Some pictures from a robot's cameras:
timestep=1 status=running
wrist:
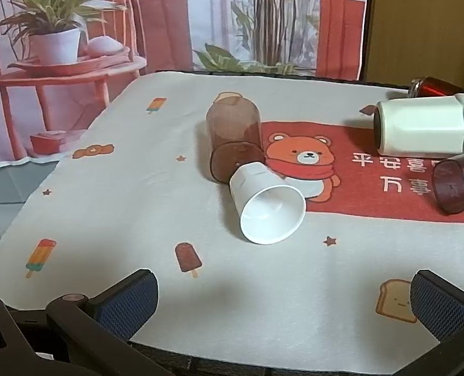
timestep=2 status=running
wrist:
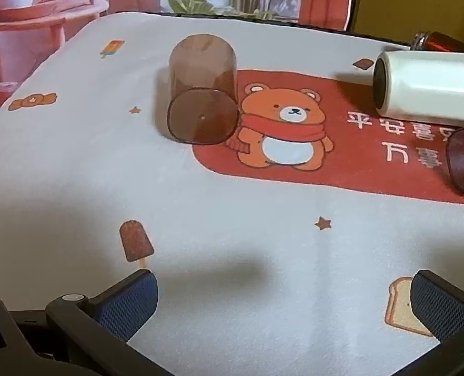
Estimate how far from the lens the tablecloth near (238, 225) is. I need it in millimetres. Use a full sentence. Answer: The distance from the camera to the tablecloth near (238, 225) is 284 mm.
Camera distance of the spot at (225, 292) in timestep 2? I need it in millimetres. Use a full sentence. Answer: Along the camera's viewing axis, the spot at (225, 292) in timestep 2 is 246 mm out.
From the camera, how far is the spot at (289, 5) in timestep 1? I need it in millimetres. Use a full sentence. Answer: Looking through the camera, the spot at (289, 5) in timestep 1 is about 736 mm away.
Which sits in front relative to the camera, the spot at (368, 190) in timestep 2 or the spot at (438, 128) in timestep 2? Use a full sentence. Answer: Of the spot at (368, 190) in timestep 2 and the spot at (438, 128) in timestep 2, the shallower in depth is the spot at (368, 190) in timestep 2.
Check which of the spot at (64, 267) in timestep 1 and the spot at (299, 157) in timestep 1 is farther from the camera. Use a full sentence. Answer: Out of the spot at (64, 267) in timestep 1 and the spot at (299, 157) in timestep 1, the one further from the camera is the spot at (299, 157) in timestep 1.
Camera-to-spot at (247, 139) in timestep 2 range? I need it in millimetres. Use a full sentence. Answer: Relative to the camera, the spot at (247, 139) in timestep 2 sits at a depth of 351 mm.
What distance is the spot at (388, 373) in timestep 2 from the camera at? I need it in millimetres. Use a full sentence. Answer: Relative to the camera, the spot at (388, 373) in timestep 2 sits at a depth of 205 mm.
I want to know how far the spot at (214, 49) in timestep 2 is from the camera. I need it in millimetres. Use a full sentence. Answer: Measured from the camera, the spot at (214, 49) in timestep 2 is 344 mm away.
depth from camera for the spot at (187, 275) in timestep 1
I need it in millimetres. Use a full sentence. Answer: In camera coordinates, the spot at (187, 275) in timestep 1 has a depth of 352 mm.
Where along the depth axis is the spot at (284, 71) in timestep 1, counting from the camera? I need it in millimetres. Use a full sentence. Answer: The camera's distance to the spot at (284, 71) in timestep 1 comes out to 836 mm.
